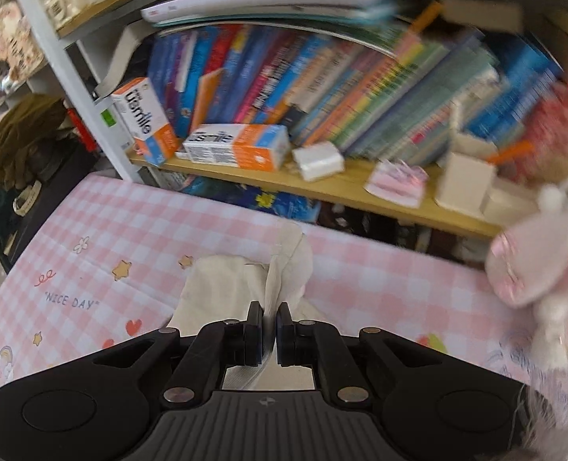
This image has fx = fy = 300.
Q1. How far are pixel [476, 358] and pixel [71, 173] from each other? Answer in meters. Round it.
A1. Around 0.80 meters

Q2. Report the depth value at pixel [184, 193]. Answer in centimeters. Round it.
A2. Around 44 centimeters

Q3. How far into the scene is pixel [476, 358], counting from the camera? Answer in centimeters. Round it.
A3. Around 22 centimeters

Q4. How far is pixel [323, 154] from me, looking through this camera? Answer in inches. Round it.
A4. Around 13 inches

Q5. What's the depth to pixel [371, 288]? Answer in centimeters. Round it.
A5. Around 28 centimeters

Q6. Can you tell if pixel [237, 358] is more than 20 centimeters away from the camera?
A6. No

